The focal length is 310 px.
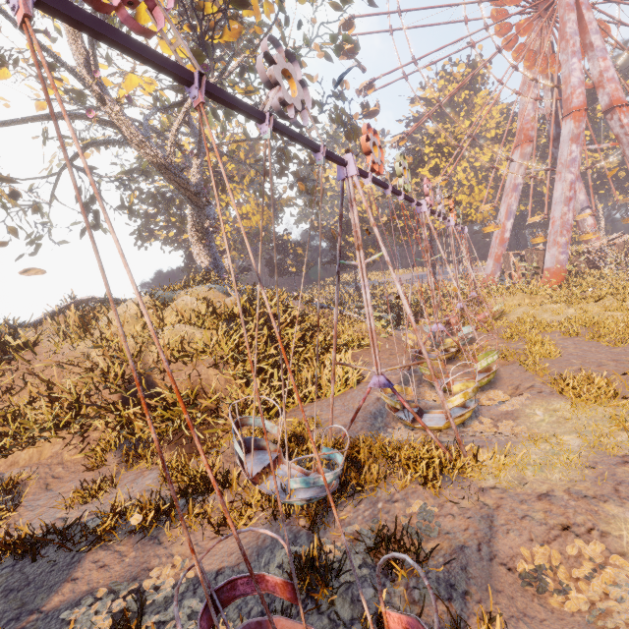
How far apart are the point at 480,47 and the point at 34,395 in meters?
73.3

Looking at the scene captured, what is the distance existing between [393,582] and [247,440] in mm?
3579

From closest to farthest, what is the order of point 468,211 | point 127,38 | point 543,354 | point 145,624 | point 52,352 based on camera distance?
point 127,38 < point 145,624 < point 543,354 < point 52,352 < point 468,211

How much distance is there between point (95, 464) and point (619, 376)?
14.2 metres

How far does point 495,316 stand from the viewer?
63.0 feet

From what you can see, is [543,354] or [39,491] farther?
[543,354]

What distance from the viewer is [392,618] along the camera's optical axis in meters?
2.75

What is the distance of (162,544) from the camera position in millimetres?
5371

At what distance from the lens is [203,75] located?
3.23 metres

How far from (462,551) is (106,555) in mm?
5554

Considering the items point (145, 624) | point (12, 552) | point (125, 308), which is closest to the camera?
point (145, 624)

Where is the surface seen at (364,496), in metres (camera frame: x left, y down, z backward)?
(-0.91, 3.34, -5.76)

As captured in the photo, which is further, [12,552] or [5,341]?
[5,341]

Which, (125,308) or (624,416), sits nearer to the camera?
(624,416)

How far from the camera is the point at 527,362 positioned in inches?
420

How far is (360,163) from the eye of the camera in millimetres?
79000

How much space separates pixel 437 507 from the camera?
529 centimetres

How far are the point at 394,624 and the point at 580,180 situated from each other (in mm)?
47228

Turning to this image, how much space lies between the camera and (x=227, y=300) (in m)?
14.2

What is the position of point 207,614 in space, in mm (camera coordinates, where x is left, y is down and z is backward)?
(1080, 3041, -3186)

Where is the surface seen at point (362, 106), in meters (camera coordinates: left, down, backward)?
(-3.37, -14.67, -22.20)

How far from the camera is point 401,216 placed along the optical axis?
4181 cm

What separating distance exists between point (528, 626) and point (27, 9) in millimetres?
7194
